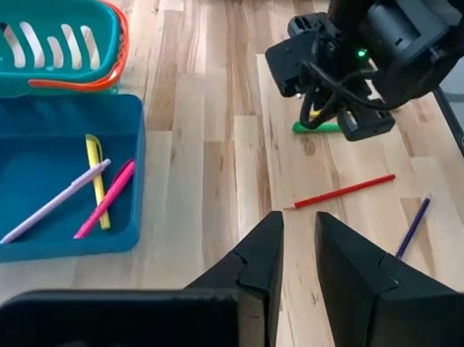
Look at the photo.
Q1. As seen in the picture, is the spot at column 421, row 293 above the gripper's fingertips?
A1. No.

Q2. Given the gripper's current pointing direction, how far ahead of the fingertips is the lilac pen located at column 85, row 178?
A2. Along the gripper's pointing direction, the lilac pen located at column 85, row 178 lies ahead of the fingertips by 26 centimetres.

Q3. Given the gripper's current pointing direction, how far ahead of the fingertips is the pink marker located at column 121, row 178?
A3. Along the gripper's pointing direction, the pink marker located at column 121, row 178 lies ahead of the fingertips by 27 centimetres.

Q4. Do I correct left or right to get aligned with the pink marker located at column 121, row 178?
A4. To center on the pink marker located at column 121, row 178, the arm must translate left.

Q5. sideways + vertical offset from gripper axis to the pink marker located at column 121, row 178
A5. The sideways and vertical offset from the gripper's axis to the pink marker located at column 121, row 178 is 20 centimetres left and 9 centimetres down.

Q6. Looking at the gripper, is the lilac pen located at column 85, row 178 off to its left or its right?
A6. The lilac pen located at column 85, row 178 lies to the gripper's left.

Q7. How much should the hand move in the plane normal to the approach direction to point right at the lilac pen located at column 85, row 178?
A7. To line the gripper up with the lilac pen located at column 85, row 178 in its own frame, it should move 24 centimetres left and 8 centimetres down.

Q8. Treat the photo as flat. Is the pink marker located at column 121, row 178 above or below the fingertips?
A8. In the photo, the pink marker located at column 121, row 178 is above the fingertips.

